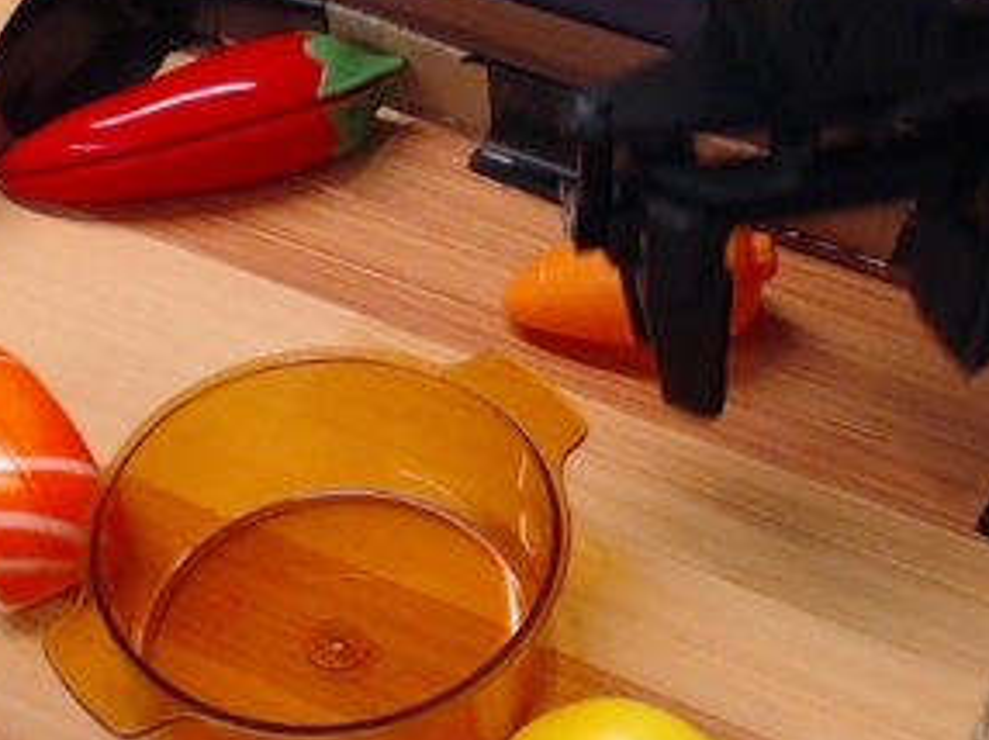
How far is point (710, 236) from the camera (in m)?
0.368
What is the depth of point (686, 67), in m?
0.373
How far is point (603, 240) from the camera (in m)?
0.374
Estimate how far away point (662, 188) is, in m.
0.367
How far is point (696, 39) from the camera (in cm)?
38.1
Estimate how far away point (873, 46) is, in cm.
35.7
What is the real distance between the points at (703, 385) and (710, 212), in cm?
3.8
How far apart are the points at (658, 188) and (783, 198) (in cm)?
2.6
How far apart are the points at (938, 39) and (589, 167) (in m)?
0.064
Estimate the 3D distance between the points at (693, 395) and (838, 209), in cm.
4.4
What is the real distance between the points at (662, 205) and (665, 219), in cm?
0.3
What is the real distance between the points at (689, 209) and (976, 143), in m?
0.060
